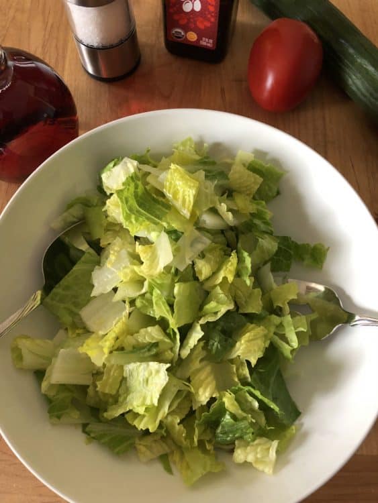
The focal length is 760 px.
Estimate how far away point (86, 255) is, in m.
0.53
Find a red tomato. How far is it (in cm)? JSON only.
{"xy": [284, 64], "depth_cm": 58.8}
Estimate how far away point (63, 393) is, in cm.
50.3
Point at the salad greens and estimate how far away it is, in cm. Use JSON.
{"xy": [175, 312], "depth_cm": 50.1}
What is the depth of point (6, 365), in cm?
50.0
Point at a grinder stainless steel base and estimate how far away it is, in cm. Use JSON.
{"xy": [111, 58], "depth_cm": 60.1}
